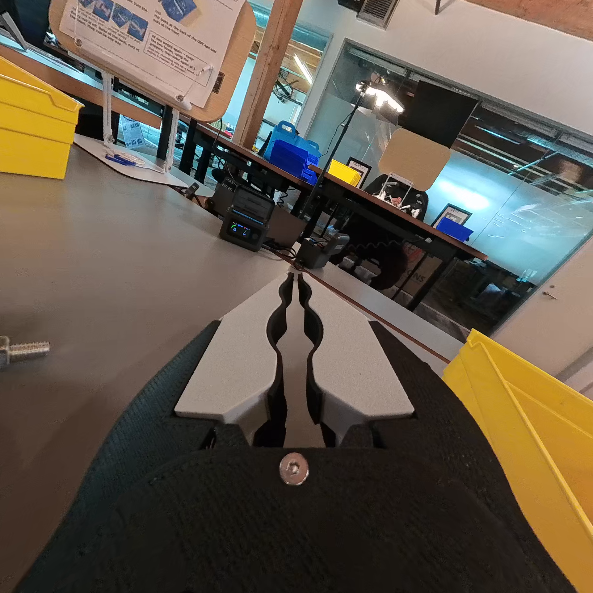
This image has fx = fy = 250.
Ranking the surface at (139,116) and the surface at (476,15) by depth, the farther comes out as the surface at (476,15).
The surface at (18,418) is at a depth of 0.12 meters.
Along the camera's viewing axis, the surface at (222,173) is 2.45 meters out.
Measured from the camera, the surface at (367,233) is 1.65 meters away.
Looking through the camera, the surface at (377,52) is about 3.06 meters away.
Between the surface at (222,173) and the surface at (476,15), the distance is 3.23 meters.
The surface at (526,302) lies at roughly 3.18 meters from the camera.
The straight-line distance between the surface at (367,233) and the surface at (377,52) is 2.99 meters.
